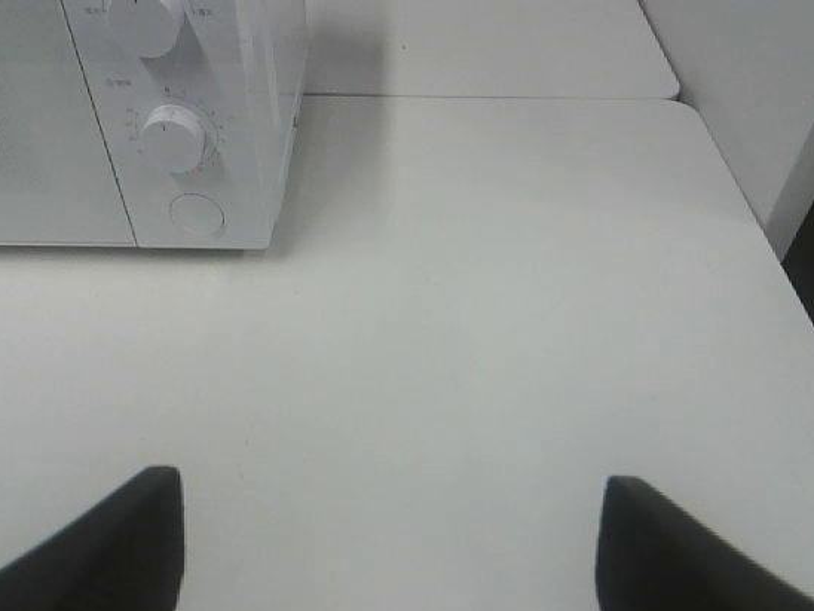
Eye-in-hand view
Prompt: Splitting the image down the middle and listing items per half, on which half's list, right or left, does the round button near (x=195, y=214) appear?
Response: left

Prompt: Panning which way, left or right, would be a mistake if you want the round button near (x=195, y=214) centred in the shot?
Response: right

